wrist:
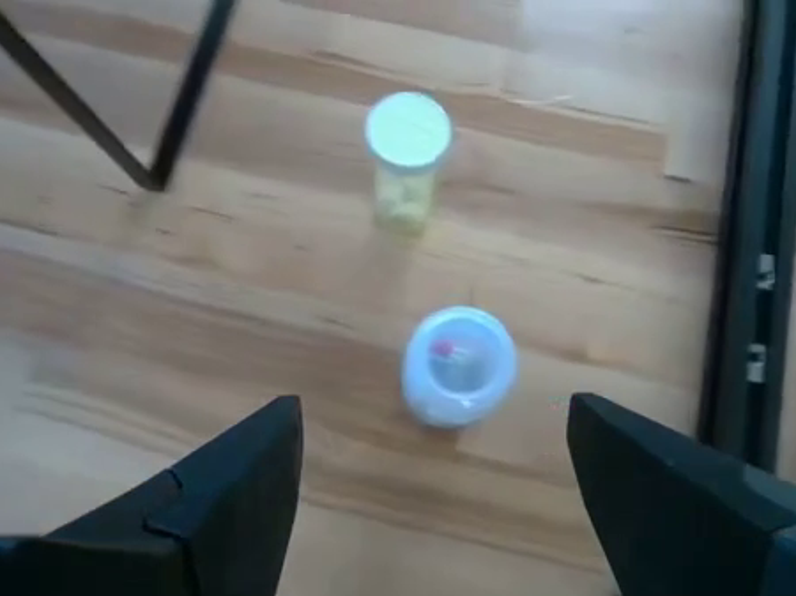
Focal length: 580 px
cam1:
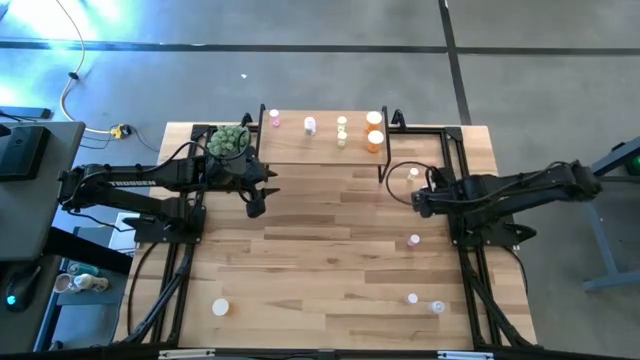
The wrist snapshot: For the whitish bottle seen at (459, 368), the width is 3.2 centimeters.
